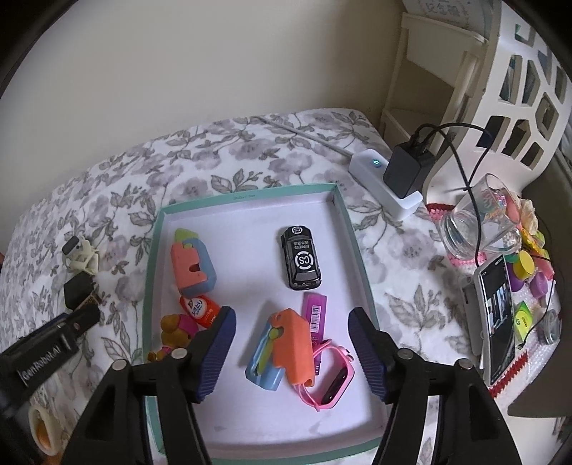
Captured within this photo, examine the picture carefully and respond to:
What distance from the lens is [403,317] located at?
212 mm

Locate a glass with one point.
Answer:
(473, 220)

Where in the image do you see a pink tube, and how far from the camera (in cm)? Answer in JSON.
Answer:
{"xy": [314, 311], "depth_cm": 20.5}

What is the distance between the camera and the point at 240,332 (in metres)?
0.207

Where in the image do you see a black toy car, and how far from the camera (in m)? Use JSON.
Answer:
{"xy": [300, 258], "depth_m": 0.212}

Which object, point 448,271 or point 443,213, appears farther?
point 443,213

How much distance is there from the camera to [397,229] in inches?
10.43

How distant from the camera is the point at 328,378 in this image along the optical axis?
184 mm

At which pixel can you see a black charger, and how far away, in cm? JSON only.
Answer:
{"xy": [389, 179], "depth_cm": 25.2}

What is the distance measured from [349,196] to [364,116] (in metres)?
0.266

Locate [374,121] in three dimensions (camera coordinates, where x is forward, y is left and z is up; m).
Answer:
(0.465, -0.218, 0.336)

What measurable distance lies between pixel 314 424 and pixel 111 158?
0.633 metres

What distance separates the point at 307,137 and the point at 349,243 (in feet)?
0.742

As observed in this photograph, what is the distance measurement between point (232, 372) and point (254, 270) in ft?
0.368

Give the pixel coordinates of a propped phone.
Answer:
(497, 321)

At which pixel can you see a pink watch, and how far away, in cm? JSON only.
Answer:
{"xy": [334, 386], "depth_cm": 17.2}

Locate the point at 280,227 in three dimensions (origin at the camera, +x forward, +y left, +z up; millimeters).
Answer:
(263, 12, 29)

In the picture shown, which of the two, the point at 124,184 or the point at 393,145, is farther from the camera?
the point at 393,145

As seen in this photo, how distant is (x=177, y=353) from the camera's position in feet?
0.226

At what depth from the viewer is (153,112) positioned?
1.095 ft

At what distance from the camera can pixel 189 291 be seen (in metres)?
0.193

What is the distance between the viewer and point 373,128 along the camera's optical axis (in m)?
0.381

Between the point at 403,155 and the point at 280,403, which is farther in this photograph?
the point at 403,155
